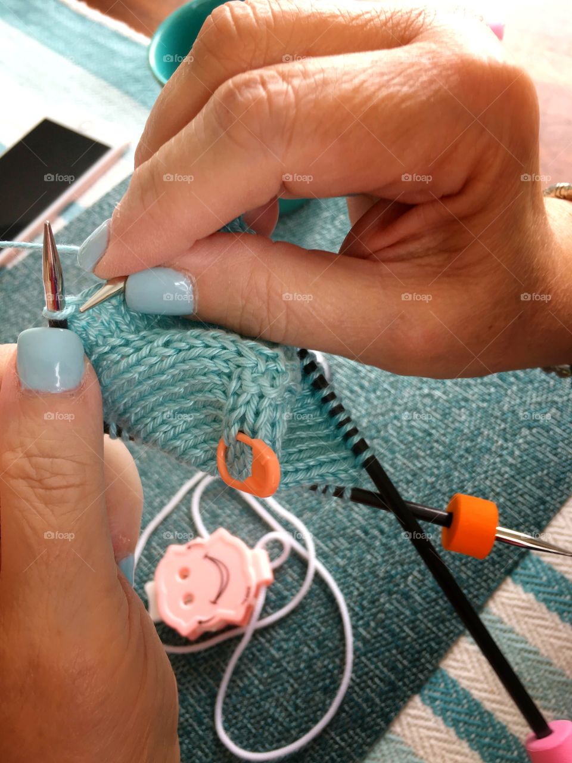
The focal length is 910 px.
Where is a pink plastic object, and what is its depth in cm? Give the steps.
Location: (210, 583)
Edges: (158, 608), (267, 555)
Size in the image = sqrt((267 - 158)**2 + (608 - 555)**2) = 121 px
True size ~ 3.6 cm
Distance from the camera = focal length * true size / size in the image = 910 * 3.6 / 121 = 27.1 cm
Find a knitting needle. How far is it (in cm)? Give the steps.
Location: (52, 278)
Edges: (46, 220), (58, 328)
Size in the image = sqrt((58 - 46)**2 + (328 - 220)**2) = 109 px
True size ~ 2.3 cm
Distance from the camera = focal length * true size / size in the image = 910 * 2.3 / 109 = 19.2 cm
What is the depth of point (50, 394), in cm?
19.1
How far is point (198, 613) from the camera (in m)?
0.264
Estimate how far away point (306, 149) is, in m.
0.186
